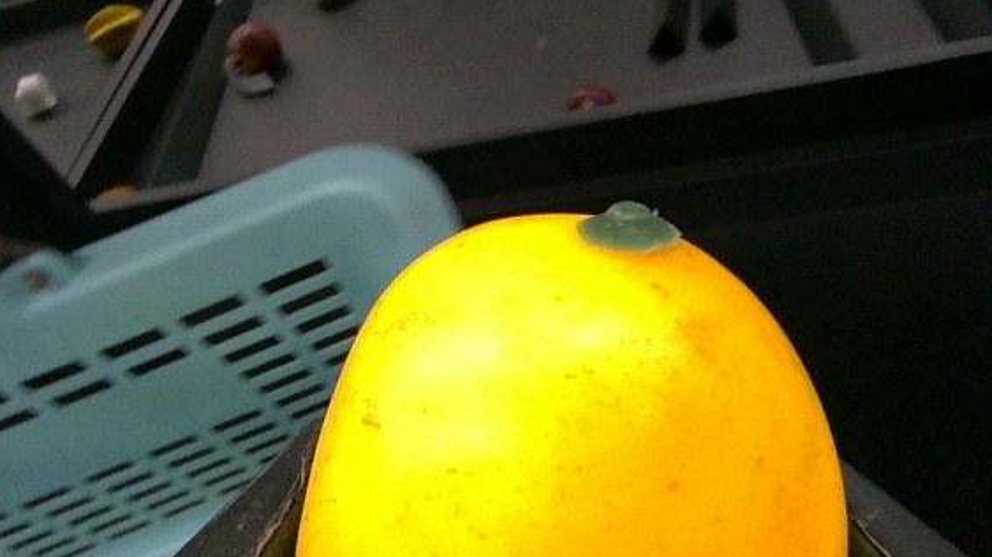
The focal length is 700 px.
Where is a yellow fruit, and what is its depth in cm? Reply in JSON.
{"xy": [575, 490], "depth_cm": 6.1}
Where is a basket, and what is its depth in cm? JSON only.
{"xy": [122, 381], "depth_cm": 25.8}
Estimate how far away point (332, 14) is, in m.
1.177
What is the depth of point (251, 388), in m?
0.291
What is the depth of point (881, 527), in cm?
7.2
